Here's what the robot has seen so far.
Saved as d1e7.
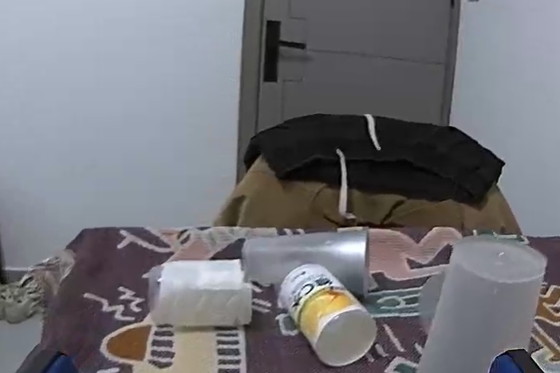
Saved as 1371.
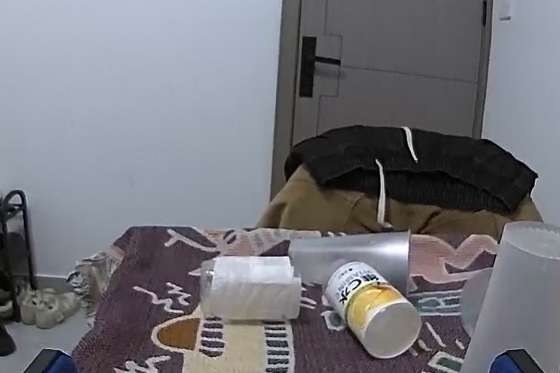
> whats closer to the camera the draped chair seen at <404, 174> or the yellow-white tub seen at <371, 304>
The yellow-white tub
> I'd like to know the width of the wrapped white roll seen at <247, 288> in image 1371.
About 70 mm
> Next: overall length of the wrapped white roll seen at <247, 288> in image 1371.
About 103 mm
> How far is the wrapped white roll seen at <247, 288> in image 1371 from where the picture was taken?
About 501 mm
